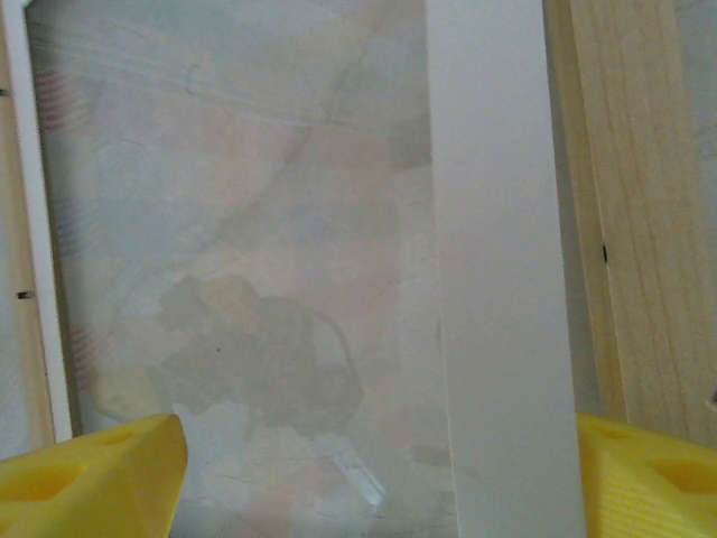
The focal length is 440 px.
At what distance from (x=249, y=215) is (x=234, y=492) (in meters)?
0.132

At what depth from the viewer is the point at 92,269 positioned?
0.266 metres

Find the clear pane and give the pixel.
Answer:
(224,224)

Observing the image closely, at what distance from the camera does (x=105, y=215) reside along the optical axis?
25.4cm

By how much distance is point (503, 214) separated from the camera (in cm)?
7.4

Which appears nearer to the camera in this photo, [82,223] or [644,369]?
[644,369]

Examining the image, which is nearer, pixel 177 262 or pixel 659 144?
pixel 659 144

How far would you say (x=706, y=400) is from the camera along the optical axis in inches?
3.53

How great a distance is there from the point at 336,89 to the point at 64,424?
0.252 m

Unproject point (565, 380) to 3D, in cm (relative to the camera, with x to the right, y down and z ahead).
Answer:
(3.5, 1.8, 7.2)

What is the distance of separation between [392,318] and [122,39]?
0.692ft

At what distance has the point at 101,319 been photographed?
264mm

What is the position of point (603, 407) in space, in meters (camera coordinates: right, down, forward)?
(0.065, 0.035, 0.113)

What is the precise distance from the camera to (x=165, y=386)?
0.234 meters

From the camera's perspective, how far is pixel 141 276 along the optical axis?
0.239 metres

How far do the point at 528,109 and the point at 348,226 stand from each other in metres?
0.096

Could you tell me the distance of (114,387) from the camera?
0.261 m

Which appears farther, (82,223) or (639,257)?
(82,223)
